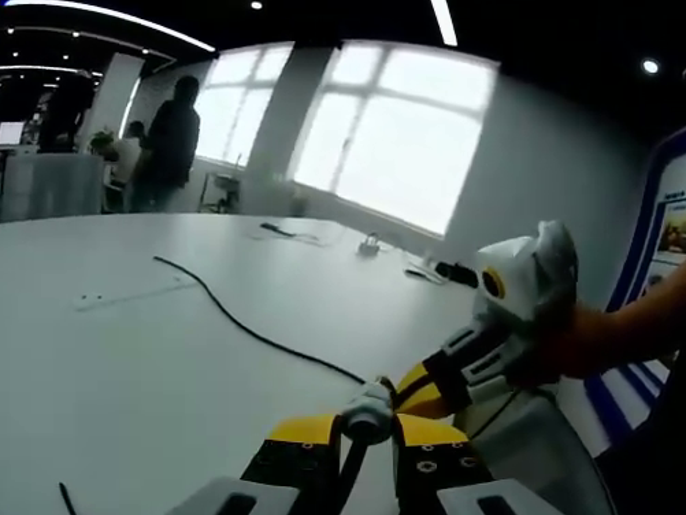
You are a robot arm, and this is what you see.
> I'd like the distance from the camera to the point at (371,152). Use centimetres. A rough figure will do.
265 centimetres.
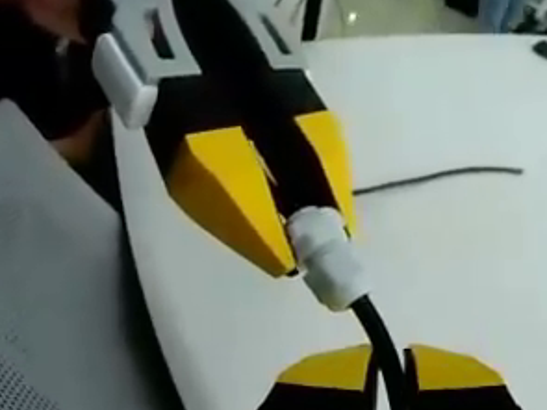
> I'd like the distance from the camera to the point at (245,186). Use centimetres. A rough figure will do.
12 centimetres.
